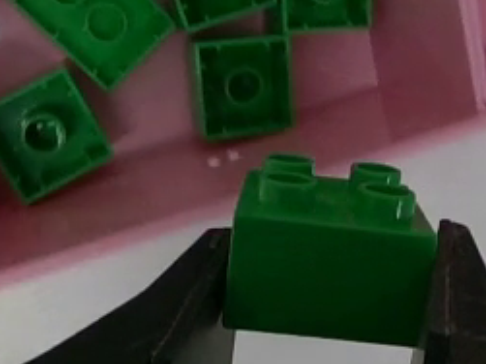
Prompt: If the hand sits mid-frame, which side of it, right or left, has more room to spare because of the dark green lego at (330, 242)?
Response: left

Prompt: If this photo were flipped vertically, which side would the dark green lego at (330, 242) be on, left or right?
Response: right

